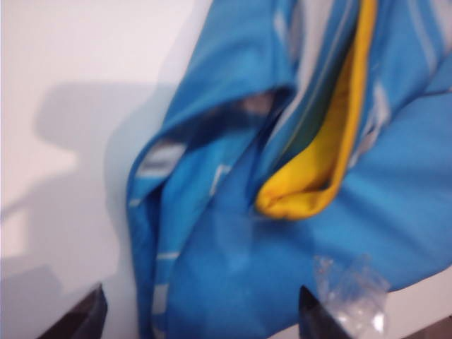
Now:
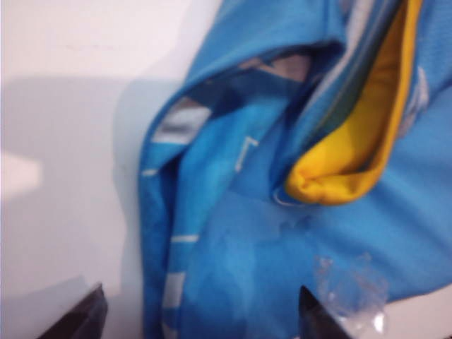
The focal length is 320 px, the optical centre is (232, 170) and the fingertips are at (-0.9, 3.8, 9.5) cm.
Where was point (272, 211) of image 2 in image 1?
[249, 224]
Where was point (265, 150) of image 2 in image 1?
[244, 170]
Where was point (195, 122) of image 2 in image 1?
[172, 157]
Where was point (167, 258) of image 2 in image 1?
[154, 272]
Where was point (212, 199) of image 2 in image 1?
[189, 221]
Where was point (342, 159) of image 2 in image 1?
[306, 178]
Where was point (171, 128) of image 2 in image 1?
[151, 164]
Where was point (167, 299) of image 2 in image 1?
[155, 307]
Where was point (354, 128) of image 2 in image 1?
[319, 150]
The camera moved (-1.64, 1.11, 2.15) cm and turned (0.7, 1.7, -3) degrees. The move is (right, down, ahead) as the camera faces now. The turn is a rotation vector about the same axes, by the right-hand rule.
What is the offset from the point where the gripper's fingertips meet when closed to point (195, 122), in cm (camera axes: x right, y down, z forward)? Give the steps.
In image 1: (172, 157)
Lens distortion: small
Without the rotation = (172, 157) rotated by (-0.7, -1.7, 3) degrees = (163, 157)
Shift in y = 157 − 122 = 35 px
Pixels from centre = 157 − 170 = -13 px
Depth = (focal length × move down − pixels from centre × move ahead) / shift = (320 × 1.11 − (-13) × 2.15) / 35 = (355.2 − (-27.95)) / 35 = 383.15 / 35 = 10.9 cm
Right of the camera = (x − centre x) × depth / focal length = (195 − 232) × 10.9 / 320 = -1.3 cm
Down from the camera = (y − centre y) × depth / focal length = (122 − 170) × 10.9 / 320 = -1.6 cm
Offset = (right, down, depth) − fingertips = (-1.3, -1.6, 10.9) − (-0.9, 3.8, 9.5) = (-0.4, -5.4, 1.4) cm
If I closed now, would that point be between the fingertips? no
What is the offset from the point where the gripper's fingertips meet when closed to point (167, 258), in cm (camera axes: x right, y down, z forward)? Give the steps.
In image 1: (154, 272)
Lens distortion: small
Without the rotation = (154, 272) rotated by (-0.7, -1.7, 3) degrees = (138, 273)
Shift in x = 138 − 167 = -29 px
Pixels from centre = 138 − 232 = -94 px
Depth = (focal length × move right − pixels from centre × move ahead) / shift = (320 × (-1.64) − (-94) × 2.15) / (-29) = (-524.8 − (-202.1)) / (-29) = -322.7 / (-29) = 11.1 cm
Right of the camera = (x − centre x) × depth / focal length = (167 − 232) × 11.1 / 320 = -2.3 cm
Down from the camera = (y − centre y) × depth / focal length = (258 − 170) × 11.1 / 320 = 3.1 cm
Offset = (right, down, depth) − fingertips = (-2.3, 3.1, 11.1) − (-0.9, 3.8, 9.5) = (-1.4, -0.7, 1.6) cm
If I closed now, would that point be between the fingertips? no
